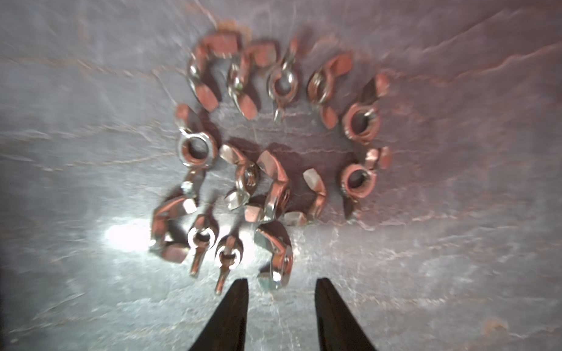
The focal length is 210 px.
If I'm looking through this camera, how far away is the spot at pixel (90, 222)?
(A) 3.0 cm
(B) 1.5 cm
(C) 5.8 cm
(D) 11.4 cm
(D) 11.4 cm
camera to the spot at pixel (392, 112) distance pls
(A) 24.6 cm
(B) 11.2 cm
(B) 11.2 cm
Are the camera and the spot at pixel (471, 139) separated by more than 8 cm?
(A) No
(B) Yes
(B) Yes
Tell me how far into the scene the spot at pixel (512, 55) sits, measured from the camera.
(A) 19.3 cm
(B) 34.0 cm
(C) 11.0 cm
(C) 11.0 cm
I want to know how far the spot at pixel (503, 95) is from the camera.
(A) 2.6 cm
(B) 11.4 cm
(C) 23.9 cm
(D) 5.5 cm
(B) 11.4 cm
